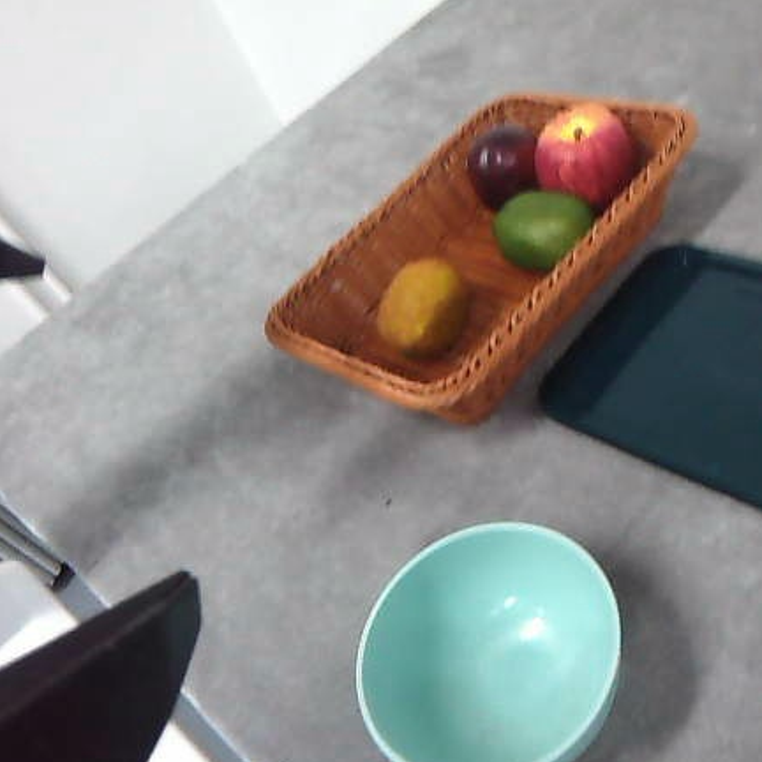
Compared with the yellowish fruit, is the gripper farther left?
no
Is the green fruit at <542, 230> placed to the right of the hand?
yes
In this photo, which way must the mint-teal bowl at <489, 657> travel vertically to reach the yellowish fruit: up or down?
up
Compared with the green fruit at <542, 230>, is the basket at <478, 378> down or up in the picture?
down
